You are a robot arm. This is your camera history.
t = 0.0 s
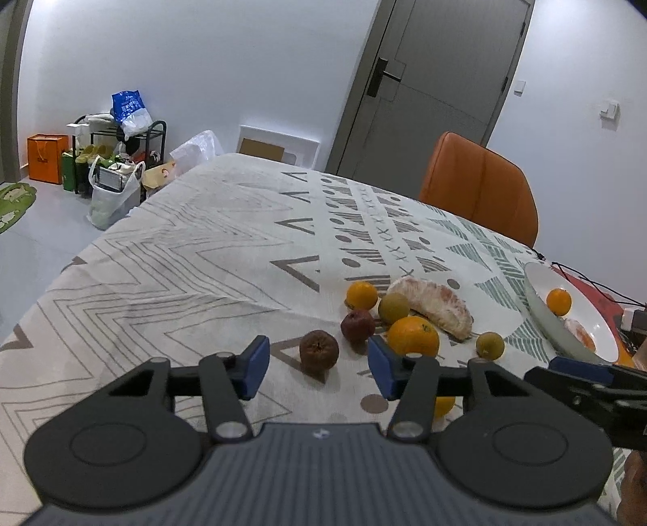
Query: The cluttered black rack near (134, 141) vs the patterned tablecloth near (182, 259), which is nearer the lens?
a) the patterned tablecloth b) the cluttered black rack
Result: a
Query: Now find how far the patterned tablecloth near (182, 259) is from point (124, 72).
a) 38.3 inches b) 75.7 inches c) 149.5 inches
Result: b
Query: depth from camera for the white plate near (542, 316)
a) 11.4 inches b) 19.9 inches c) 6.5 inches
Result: a
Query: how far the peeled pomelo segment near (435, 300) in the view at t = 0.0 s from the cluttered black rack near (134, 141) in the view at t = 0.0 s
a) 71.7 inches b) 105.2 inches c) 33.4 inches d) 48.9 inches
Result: a
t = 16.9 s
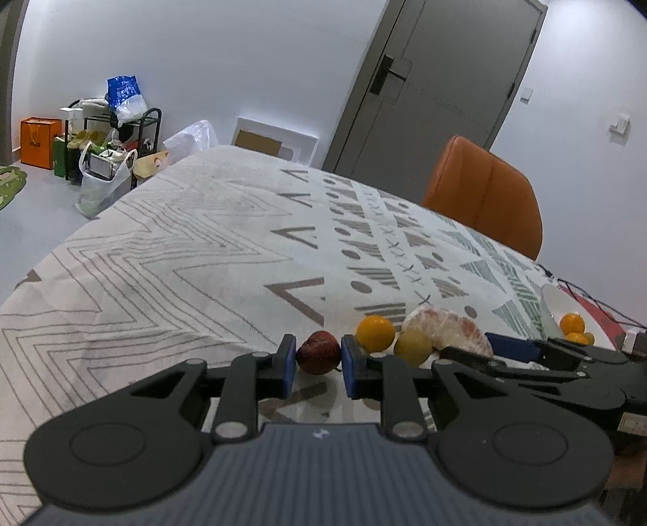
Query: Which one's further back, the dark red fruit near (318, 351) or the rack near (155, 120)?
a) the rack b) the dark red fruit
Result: a
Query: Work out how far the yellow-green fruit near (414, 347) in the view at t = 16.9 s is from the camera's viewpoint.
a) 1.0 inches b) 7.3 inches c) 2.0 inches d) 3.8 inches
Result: b
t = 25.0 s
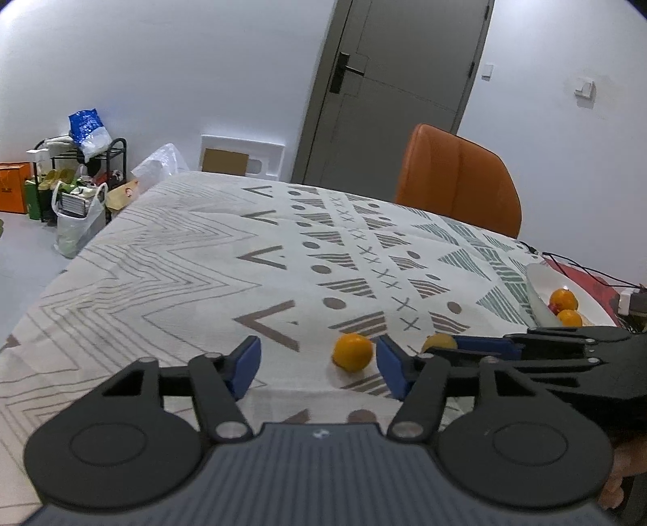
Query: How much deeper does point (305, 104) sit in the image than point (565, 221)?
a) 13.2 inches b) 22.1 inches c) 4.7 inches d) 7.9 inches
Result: b
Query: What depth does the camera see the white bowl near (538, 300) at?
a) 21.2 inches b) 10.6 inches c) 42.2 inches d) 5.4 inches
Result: b
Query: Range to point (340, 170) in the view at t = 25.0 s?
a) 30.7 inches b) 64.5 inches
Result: b
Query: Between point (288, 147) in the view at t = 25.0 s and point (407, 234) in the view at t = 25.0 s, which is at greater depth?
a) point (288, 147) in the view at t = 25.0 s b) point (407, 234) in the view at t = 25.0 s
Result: a
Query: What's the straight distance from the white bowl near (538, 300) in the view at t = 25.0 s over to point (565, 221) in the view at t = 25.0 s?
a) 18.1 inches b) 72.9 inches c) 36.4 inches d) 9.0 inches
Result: c
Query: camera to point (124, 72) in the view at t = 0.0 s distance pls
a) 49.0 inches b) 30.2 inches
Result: a
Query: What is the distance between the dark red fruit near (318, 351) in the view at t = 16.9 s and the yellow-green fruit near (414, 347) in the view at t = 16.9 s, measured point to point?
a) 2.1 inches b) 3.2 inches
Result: b
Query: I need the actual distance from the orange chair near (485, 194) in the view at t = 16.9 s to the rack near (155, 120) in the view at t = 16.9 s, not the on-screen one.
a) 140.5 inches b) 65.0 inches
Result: b
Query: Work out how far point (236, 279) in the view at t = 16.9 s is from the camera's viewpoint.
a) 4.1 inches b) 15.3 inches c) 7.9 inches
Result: c
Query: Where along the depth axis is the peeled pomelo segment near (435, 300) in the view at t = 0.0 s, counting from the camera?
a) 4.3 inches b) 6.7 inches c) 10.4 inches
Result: c
